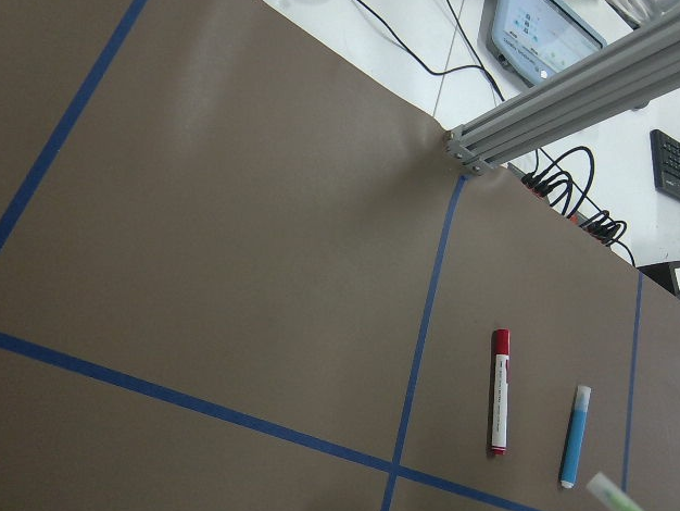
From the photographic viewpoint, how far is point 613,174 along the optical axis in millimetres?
1029

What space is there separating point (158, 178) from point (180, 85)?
0.10m

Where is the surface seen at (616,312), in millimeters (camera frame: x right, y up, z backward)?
(419, -86, -764)

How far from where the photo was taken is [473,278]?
618 millimetres

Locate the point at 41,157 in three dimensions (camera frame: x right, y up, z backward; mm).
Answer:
(-235, 78, -396)

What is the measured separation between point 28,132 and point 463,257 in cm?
46.4

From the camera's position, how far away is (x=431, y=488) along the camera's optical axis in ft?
1.73

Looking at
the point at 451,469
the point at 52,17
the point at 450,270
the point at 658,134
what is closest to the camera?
the point at 52,17

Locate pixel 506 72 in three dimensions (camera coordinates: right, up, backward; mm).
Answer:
(299, 328, -906)

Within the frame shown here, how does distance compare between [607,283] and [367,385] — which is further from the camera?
[607,283]

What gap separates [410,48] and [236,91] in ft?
1.30

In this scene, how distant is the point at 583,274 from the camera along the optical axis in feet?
2.42

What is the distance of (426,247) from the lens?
58.9 cm

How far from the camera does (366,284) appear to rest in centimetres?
53.5

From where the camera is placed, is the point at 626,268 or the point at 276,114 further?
the point at 626,268

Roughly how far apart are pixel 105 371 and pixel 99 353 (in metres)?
0.01

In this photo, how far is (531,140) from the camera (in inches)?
22.59

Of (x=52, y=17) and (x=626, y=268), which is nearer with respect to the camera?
(x=52, y=17)

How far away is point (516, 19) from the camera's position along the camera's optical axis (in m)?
0.91

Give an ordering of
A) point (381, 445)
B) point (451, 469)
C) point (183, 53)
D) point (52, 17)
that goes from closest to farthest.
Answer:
1. point (52, 17)
2. point (183, 53)
3. point (381, 445)
4. point (451, 469)

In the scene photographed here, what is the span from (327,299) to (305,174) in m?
0.13

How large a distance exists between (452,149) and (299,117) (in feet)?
0.67

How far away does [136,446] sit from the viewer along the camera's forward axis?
0.39 m
